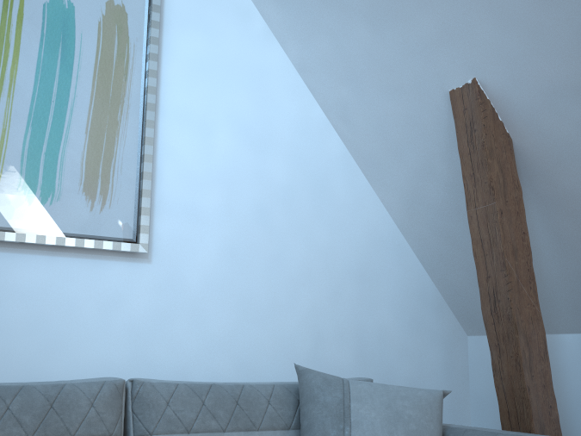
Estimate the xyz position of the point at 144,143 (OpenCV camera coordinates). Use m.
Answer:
(-0.59, -0.30, 3.06)

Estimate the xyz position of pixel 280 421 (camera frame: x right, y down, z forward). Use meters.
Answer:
(-0.03, 0.66, 2.50)

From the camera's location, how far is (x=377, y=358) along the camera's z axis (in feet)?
11.7

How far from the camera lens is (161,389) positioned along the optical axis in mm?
2364

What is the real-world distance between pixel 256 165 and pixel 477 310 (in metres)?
1.29

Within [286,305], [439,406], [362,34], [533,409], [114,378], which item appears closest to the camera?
[114,378]

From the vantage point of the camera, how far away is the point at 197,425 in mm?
2355

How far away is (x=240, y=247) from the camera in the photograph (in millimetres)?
3264

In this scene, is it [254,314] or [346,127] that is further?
[346,127]

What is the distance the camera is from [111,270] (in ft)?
9.69

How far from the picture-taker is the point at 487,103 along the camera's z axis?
288cm

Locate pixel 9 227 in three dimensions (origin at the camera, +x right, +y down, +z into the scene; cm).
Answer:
(-101, 4, 274)

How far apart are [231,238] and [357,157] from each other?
779 millimetres

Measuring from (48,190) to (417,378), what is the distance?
1.92 meters

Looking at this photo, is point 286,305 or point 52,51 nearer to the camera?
point 52,51

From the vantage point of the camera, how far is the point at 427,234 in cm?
362

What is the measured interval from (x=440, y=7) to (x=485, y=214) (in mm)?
787

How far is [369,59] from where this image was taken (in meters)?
3.19

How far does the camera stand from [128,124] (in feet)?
9.98

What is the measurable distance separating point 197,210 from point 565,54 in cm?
154

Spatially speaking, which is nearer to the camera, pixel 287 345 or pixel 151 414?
pixel 151 414

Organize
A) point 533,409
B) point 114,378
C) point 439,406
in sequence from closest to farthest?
point 114,378
point 439,406
point 533,409

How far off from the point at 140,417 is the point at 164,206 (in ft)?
3.38
